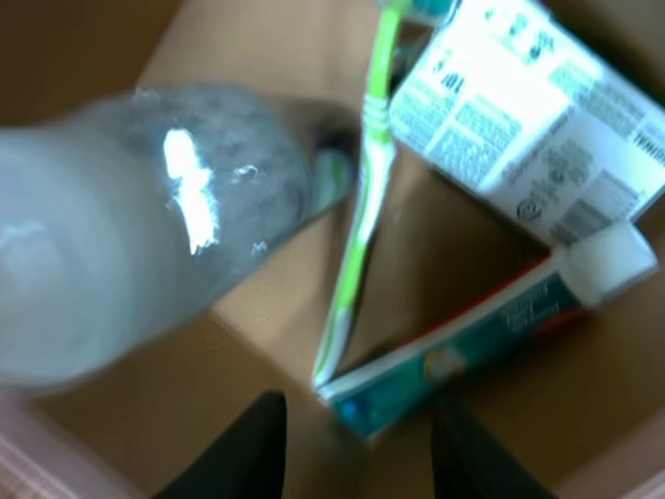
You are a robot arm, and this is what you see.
* **pixel of the white printed packet:** (539, 119)
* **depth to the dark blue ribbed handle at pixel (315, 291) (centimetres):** can't see any dark blue ribbed handle
* **depth to the toothpaste tube at pixel (493, 326) (centimetres):** 15.8
* **the green toothbrush depth (centimetres):** 16.8
